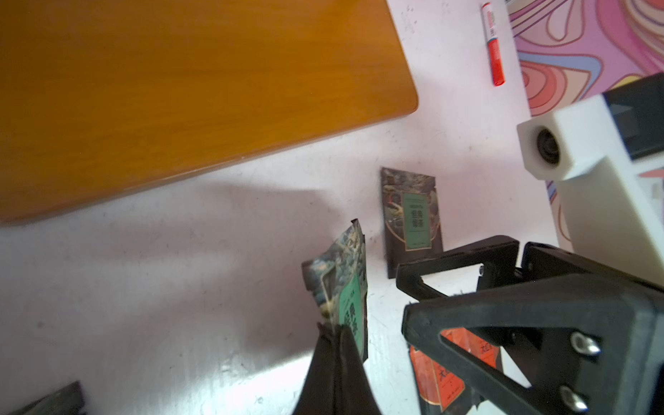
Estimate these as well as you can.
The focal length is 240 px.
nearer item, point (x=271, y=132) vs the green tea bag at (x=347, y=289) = the green tea bag at (x=347, y=289)
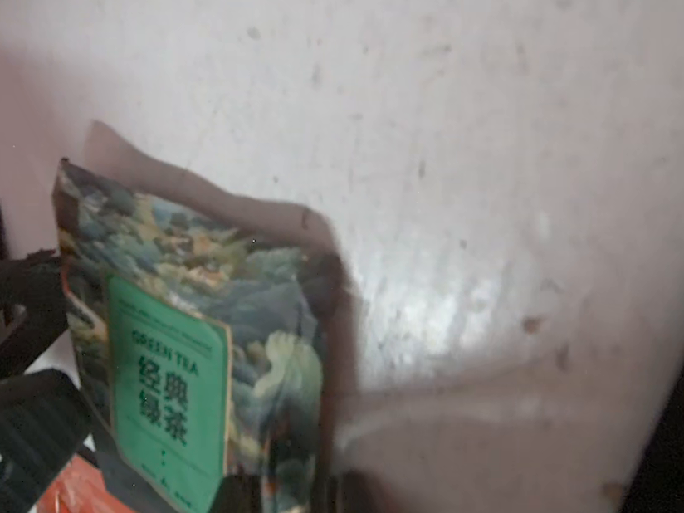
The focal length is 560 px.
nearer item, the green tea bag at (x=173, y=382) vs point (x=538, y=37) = point (x=538, y=37)
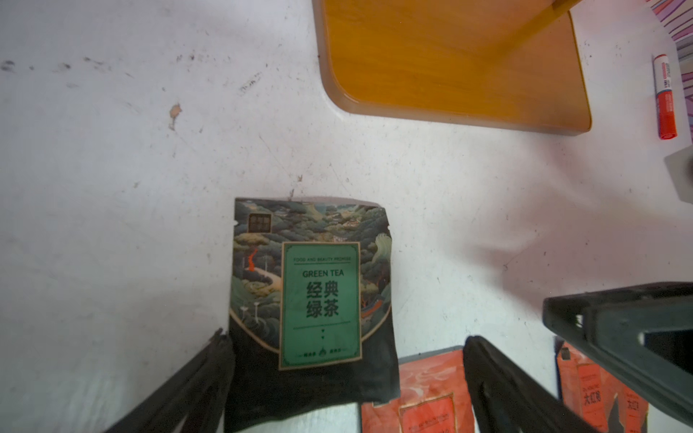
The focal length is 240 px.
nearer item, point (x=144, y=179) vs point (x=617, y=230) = point (x=144, y=179)
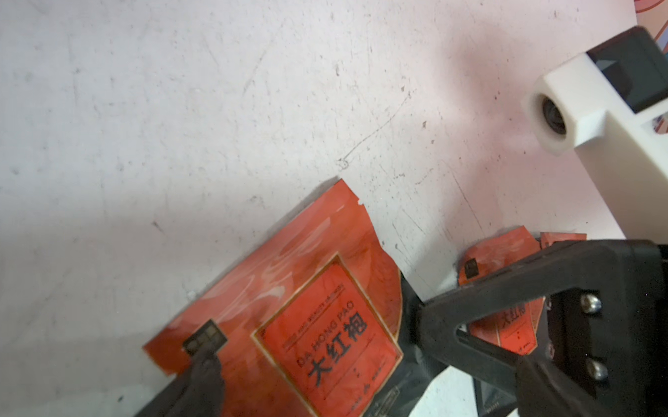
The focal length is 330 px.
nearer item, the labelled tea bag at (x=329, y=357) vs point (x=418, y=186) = the labelled tea bag at (x=329, y=357)
